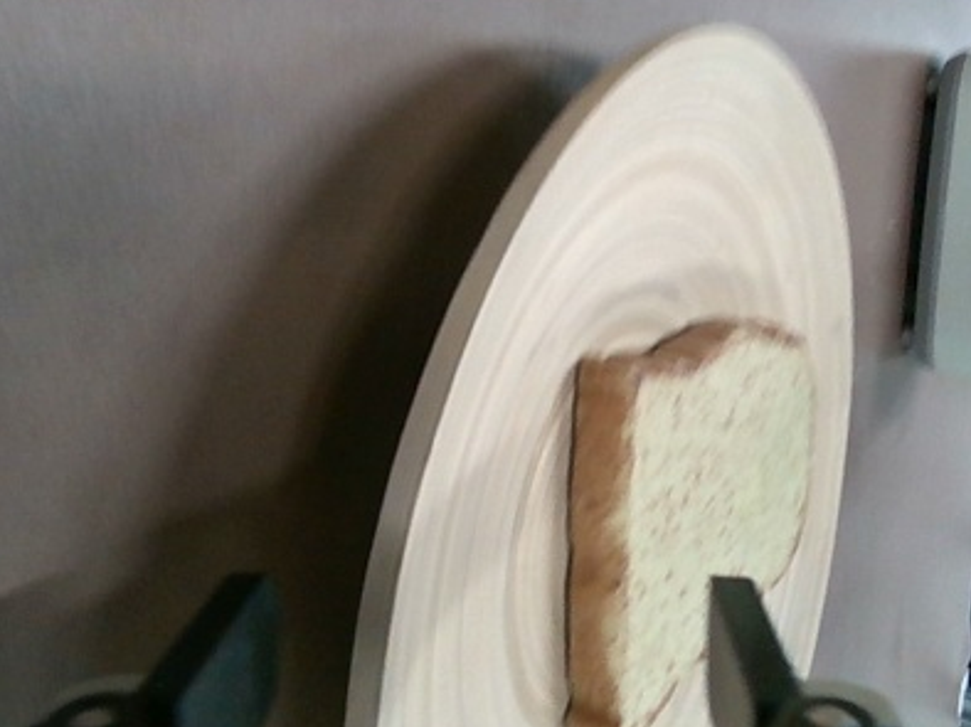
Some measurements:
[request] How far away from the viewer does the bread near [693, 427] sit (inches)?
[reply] 10.8
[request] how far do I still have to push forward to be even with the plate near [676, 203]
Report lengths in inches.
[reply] 4.5
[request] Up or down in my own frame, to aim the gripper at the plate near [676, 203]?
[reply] up
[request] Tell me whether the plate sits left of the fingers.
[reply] no
